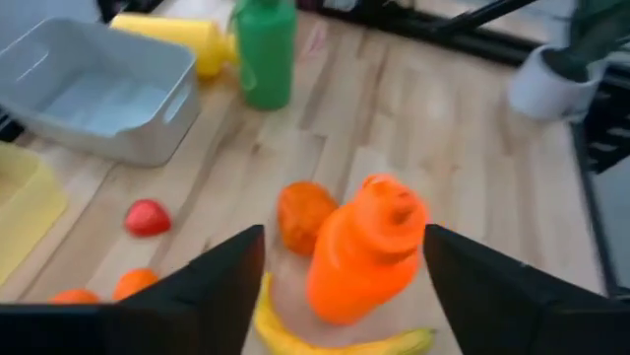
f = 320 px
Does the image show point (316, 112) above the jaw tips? yes
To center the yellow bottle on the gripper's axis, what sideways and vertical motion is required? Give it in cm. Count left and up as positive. (17.9, 9.5)
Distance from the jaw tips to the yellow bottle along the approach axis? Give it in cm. 37.0
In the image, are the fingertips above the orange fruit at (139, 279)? yes
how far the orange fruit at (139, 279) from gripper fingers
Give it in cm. 25.8
